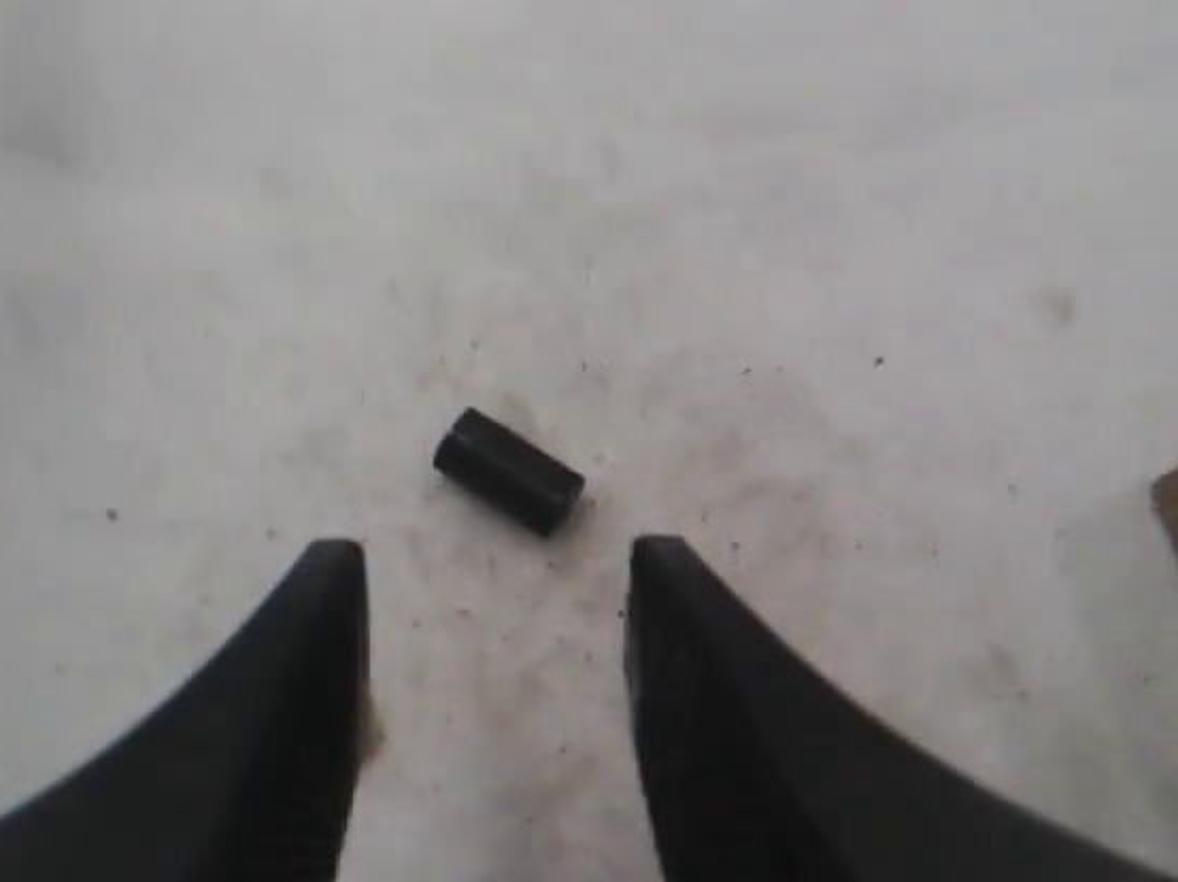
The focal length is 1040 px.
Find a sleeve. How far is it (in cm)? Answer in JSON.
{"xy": [509, 470], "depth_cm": 26.0}
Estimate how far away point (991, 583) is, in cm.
25.7
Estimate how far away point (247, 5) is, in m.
0.353
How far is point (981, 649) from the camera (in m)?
0.250
